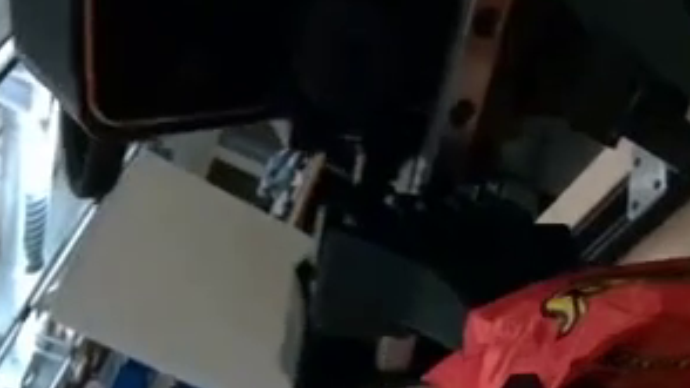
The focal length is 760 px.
Pixel (360,52) and pixel (174,330): which one is nearer to the camera?
[1] pixel (174,330)
[2] pixel (360,52)
2
From the camera, how far is pixel (411,144)?
[1] 3.8 inches
[2] 2.1 inches
[3] 6.9 inches
[4] 1.1 inches
3
Is it pixel (158,250) or pixel (38,226) that's farther from the camera?
[1] pixel (38,226)
[2] pixel (158,250)
1
Looking at this photo, what's the depth of pixel (613,351)?
[1] 0.8 inches
[2] 1.6 inches
[3] 3.5 inches
3
